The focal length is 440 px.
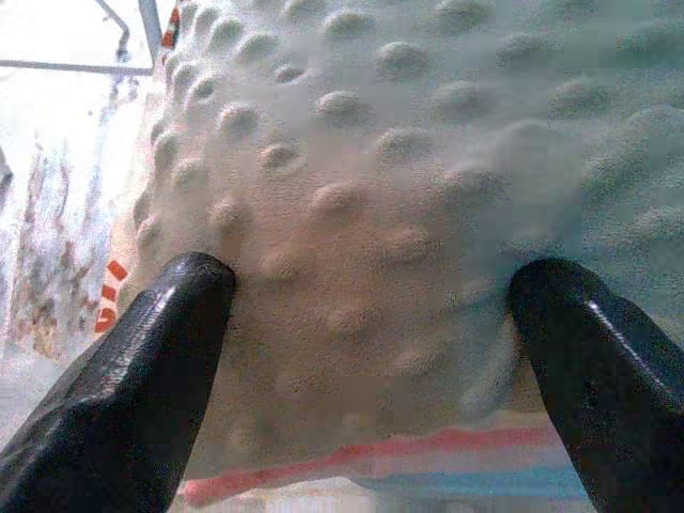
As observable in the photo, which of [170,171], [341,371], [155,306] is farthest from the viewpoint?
[170,171]

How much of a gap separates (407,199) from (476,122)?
0.97 inches

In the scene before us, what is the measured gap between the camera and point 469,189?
90 millimetres

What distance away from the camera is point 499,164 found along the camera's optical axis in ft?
0.300

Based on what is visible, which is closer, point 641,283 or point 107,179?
point 641,283

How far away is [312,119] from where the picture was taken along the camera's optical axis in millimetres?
104

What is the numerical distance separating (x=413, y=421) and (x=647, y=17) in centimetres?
10.7

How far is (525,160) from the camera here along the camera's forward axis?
9.1cm

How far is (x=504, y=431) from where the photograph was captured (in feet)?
0.338

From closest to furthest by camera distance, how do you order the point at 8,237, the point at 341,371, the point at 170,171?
the point at 341,371, the point at 170,171, the point at 8,237

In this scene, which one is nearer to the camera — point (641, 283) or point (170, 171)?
point (641, 283)

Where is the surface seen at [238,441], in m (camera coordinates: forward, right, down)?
(0.101, -0.025, 0.043)

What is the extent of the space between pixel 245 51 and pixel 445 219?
7.7 centimetres

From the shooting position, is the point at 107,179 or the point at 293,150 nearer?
the point at 293,150

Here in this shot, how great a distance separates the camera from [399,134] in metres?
0.098

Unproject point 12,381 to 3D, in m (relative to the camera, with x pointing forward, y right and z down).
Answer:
(0.555, -0.431, 0.157)

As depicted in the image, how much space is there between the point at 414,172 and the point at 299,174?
0.026 m

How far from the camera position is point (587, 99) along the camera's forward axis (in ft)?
0.318

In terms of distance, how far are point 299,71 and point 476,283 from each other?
0.231 feet

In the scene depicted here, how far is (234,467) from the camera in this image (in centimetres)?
10.5

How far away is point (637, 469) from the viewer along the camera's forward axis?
0.201 feet

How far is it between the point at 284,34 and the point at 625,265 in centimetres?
10.3

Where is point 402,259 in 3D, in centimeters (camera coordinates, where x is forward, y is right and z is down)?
(9.1, 1.2, 0.0)
